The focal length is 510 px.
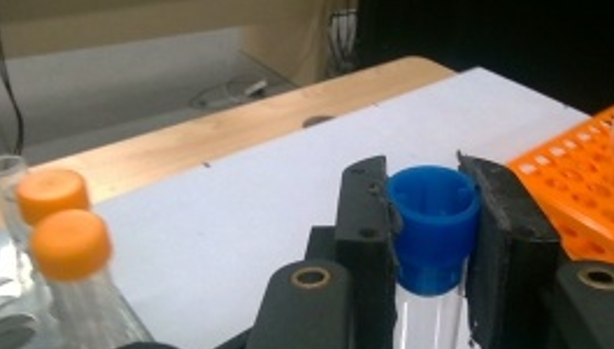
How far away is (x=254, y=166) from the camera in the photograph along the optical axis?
1.395 feet

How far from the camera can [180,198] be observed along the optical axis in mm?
384

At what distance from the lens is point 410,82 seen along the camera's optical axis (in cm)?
63.2

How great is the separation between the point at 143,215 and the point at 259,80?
182.9 centimetres

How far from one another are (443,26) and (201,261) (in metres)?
1.286

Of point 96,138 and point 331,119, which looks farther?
point 96,138

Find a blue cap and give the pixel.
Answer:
[433,215]

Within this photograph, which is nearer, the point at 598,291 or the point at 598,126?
the point at 598,291

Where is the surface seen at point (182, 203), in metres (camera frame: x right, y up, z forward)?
(-0.089, -0.021, 0.380)

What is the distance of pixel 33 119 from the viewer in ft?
6.000

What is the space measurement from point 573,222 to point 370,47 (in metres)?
1.290

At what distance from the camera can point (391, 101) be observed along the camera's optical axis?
53.9cm

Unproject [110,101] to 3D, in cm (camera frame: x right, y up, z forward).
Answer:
(-71.1, 26.6, 196.2)

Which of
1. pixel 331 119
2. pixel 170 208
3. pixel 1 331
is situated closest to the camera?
pixel 1 331

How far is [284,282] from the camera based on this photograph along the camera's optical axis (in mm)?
72

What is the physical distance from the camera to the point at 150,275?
319 mm

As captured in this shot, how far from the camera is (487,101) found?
55.2 centimetres

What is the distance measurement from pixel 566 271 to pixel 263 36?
7.289 feet
